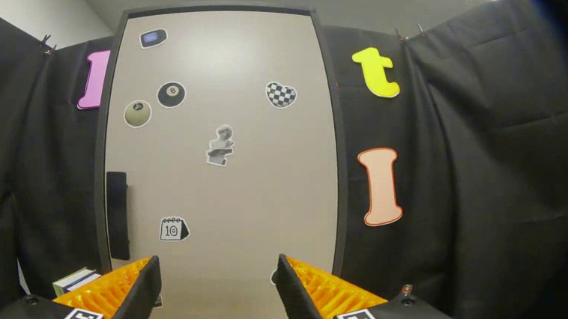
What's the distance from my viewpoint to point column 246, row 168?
345 mm
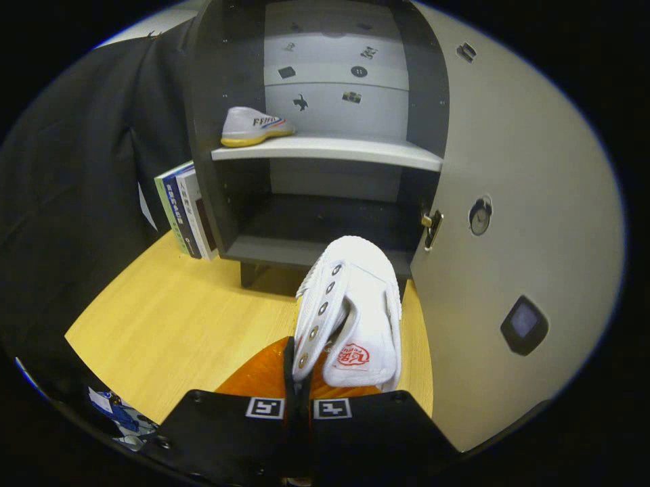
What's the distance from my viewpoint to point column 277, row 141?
310 mm
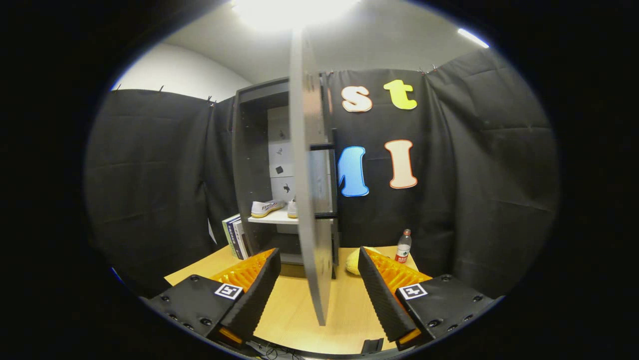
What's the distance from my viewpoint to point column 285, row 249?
674 mm
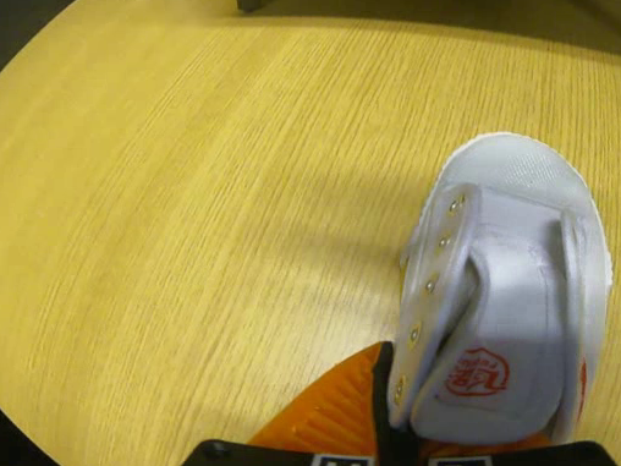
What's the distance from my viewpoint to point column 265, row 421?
168 mm
